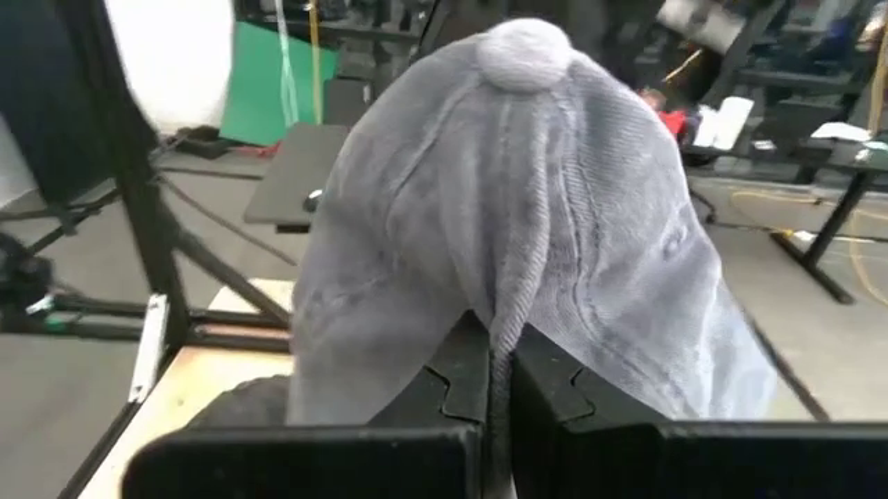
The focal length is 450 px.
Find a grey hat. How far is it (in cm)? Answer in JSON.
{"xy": [507, 209], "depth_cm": 9.9}
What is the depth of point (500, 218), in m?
0.099
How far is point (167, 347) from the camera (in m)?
0.730
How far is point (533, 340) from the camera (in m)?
0.085
